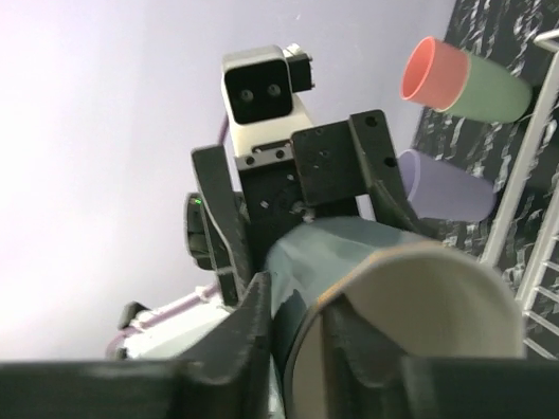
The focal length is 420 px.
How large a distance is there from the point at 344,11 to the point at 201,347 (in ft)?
2.651

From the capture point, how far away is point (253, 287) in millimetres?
128

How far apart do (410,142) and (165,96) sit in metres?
0.481

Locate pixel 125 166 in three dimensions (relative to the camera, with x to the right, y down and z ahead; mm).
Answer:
(-286, -79, 794)

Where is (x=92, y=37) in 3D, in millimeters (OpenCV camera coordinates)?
(-317, -292, 736)

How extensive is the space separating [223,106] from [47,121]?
12.16 inches

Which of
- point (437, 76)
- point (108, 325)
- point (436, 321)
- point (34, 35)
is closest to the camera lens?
point (436, 321)

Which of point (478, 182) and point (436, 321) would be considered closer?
point (436, 321)

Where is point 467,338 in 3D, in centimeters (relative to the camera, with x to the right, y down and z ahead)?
(7.1, 4.9, 15.0)

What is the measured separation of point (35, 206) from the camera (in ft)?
2.595

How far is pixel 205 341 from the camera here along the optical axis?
0.087m

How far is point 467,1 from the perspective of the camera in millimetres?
725

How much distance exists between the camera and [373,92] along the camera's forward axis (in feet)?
2.669

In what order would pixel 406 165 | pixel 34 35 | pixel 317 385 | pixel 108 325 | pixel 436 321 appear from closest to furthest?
pixel 317 385
pixel 436 321
pixel 406 165
pixel 34 35
pixel 108 325

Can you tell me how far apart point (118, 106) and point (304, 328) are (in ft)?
2.453

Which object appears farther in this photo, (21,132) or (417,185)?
(21,132)

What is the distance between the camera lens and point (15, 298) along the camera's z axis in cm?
82.7

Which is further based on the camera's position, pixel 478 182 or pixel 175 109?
pixel 175 109

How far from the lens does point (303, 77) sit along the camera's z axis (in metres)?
0.277

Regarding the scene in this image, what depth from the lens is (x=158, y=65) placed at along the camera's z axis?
2.491 ft

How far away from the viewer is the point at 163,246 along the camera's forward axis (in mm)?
839

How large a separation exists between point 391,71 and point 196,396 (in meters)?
0.849

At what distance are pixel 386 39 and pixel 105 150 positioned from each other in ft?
1.860
